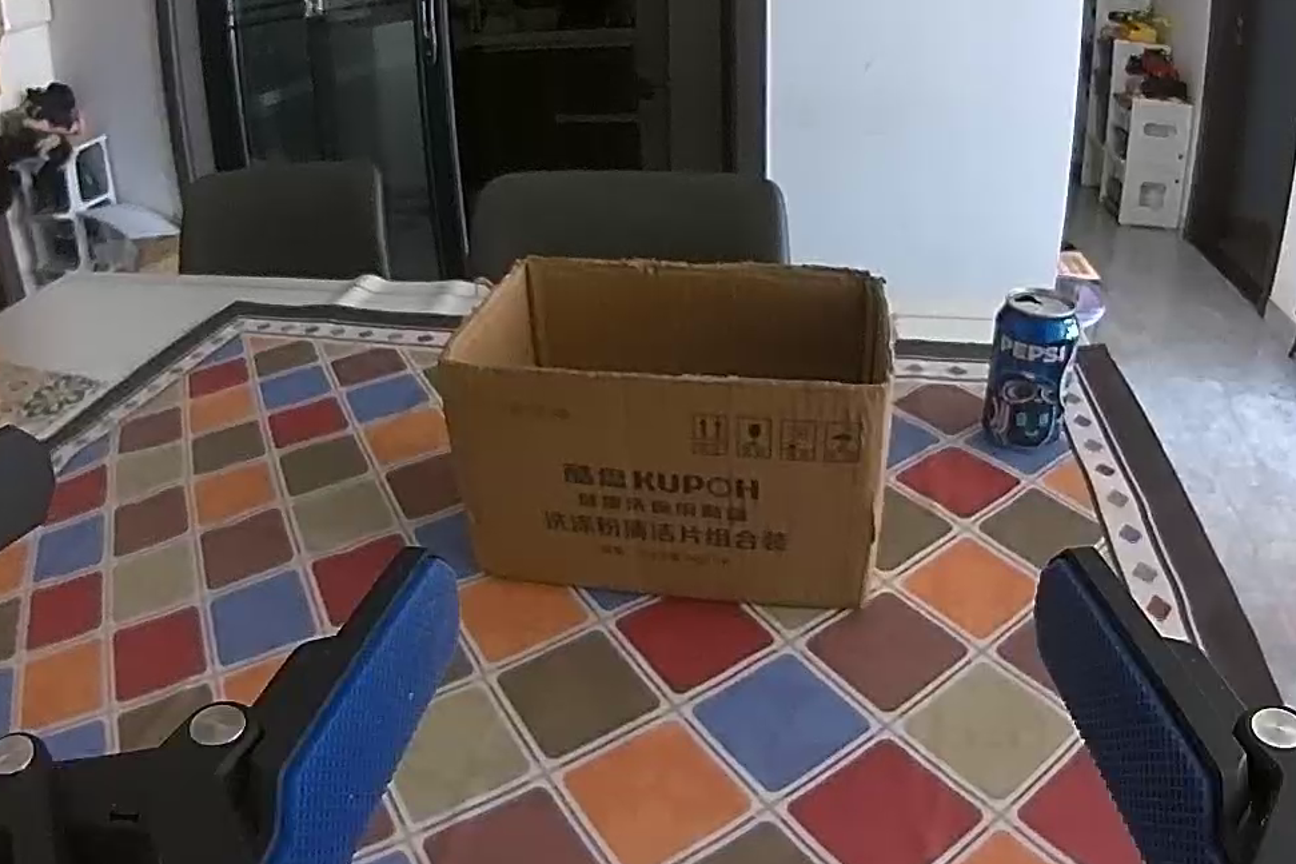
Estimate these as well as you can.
Question: 500mm: is the open brown cardboard box at (677, 437) wider than that?
Answer: No.

Question: What depth would a depth sensor at the camera report for the checkered tablecloth at (736, 737)?
Answer: About 363mm.

Question: Compare the blue Pepsi can at (1031, 369) with the open brown cardboard box at (677, 437): which one is closer to the camera?
Answer: The open brown cardboard box.

Question: Distance between the blue Pepsi can at (1031, 369) and the checkered tablecloth at (736, 737) please
Answer: About 329mm.

